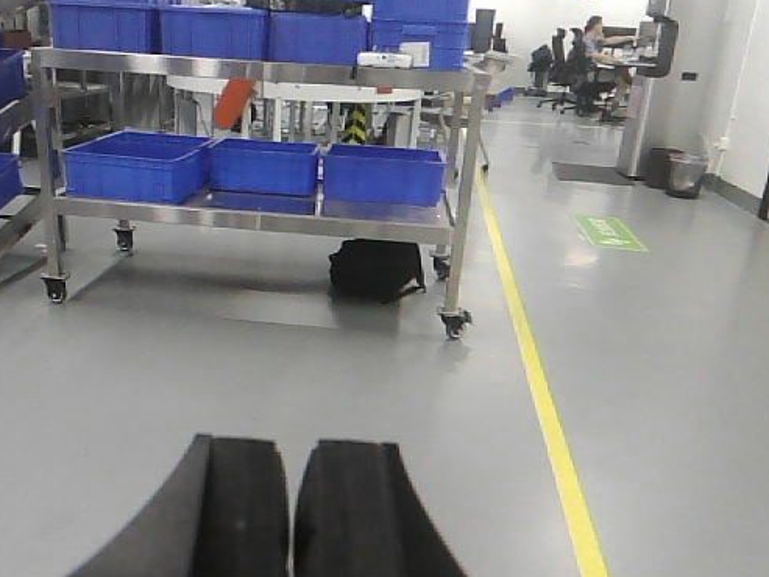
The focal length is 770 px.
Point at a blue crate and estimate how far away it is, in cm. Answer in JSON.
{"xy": [361, 173], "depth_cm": 281.1}
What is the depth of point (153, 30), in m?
2.466
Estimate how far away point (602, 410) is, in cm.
213.5
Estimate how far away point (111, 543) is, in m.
0.090
